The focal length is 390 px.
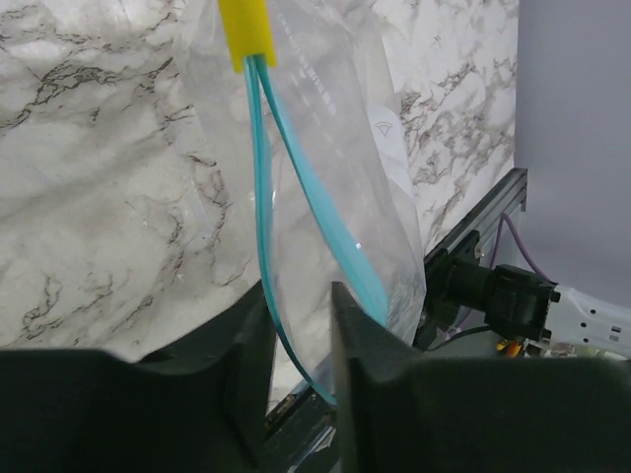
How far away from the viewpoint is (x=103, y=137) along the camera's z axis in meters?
0.212

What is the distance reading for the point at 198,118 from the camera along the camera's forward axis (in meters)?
0.251

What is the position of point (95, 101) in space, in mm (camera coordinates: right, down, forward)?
(-120, -76, 206)

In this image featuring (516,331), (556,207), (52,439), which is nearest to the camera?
(52,439)

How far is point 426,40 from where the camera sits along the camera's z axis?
419 mm

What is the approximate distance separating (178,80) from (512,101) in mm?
581

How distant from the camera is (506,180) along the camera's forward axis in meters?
0.689

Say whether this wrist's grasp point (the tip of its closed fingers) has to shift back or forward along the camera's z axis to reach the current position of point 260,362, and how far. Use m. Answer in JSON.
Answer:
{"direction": "back", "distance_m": 0.040}

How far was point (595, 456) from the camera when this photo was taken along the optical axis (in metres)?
0.029

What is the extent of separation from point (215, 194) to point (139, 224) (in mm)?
56

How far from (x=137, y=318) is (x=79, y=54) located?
156 mm

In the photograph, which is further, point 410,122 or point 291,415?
point 410,122

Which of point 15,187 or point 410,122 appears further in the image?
point 410,122

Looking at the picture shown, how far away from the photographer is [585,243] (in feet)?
2.366

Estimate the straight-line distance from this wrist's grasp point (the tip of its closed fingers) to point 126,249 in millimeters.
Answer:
141

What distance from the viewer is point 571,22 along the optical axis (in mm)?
565

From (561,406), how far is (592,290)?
35.43 inches

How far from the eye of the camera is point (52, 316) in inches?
8.41

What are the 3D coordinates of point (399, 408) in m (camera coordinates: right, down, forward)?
(0.008, 0.017, 0.040)

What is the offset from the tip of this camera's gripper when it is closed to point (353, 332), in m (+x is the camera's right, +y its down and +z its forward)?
(0.015, 0.003, -0.058)

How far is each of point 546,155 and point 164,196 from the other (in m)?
0.683

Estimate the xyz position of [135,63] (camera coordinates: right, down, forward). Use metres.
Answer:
(-0.103, -0.101, 0.217)

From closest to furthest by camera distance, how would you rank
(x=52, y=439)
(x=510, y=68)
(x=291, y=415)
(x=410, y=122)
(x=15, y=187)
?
(x=52, y=439)
(x=15, y=187)
(x=291, y=415)
(x=410, y=122)
(x=510, y=68)

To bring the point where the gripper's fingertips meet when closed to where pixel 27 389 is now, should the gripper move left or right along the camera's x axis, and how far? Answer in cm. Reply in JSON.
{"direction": "left", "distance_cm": 1.8}

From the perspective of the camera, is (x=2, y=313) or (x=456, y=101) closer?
(x=2, y=313)

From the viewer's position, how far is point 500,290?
1.614ft

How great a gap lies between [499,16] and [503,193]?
0.283m
